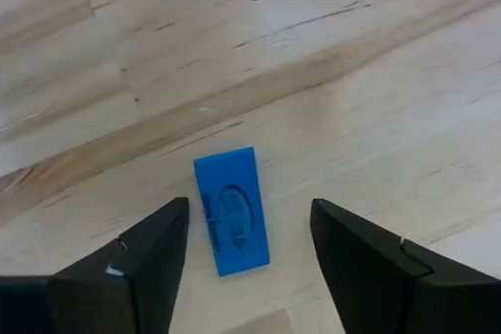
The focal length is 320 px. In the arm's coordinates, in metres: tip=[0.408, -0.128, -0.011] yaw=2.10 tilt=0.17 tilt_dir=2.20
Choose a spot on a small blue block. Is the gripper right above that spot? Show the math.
Small blue block: pixel (231, 224)
Going straight down, the gripper lands at: (255, 215)
Error right in the image ~ -0.009 m
Error up in the image ~ -0.003 m
Image right, in the arm's axes = (cos(yaw), sin(yaw)) = (cos(2.10), sin(2.10)) = (-0.505, 0.863)
Image up, in the arm's axes = (-sin(yaw), cos(yaw)) = (-0.863, -0.505)
Move = error right * image right + error up * image up = -0.009 * (-0.505, 0.863) + (-0.003) * (-0.863, -0.505) = (0.007, -0.006) m
Target = tip + move = (0.408, -0.128) + (0.007, -0.006) = (0.415, -0.134) m
Length of the move = sqrt(0.007**2 + (-0.006)**2) = 0.009 m
Lined up (within 0.02 m)? 0.009 < 0.02, so yes
